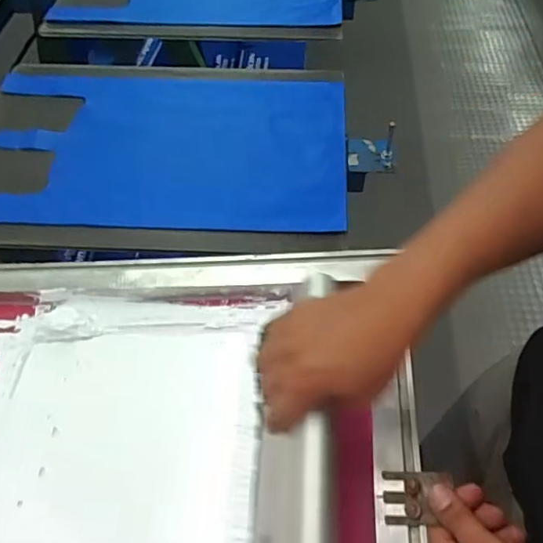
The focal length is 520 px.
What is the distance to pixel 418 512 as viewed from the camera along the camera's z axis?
1.363 feet

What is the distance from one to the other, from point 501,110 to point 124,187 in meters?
1.67

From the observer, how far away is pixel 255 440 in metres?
0.47

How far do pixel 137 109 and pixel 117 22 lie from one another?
0.869ft

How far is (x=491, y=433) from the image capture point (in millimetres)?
588

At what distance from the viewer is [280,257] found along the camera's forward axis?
0.57 m

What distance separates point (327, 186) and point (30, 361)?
0.45m

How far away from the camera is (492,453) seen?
0.58 m

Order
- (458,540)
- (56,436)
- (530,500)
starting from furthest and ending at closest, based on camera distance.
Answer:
(56,436)
(530,500)
(458,540)

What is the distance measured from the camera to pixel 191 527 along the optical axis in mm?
477

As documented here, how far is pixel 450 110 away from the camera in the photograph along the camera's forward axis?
202.5cm

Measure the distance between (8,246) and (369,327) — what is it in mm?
564

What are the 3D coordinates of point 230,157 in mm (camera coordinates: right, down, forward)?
(-66, -185, 822)

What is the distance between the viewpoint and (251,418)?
0.49 metres

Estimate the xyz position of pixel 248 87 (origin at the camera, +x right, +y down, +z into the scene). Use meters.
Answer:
(-0.040, -0.324, 0.880)

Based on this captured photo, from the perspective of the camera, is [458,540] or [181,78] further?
[181,78]

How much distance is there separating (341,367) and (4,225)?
0.57 m

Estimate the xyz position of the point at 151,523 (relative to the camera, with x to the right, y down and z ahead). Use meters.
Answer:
(-0.106, 0.221, 0.487)

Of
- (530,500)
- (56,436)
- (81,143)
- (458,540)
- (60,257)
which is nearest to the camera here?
(458,540)

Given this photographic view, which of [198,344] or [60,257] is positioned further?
[60,257]

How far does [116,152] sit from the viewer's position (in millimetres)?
819

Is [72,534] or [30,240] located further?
[30,240]

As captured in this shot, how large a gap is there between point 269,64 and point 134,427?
2008 mm
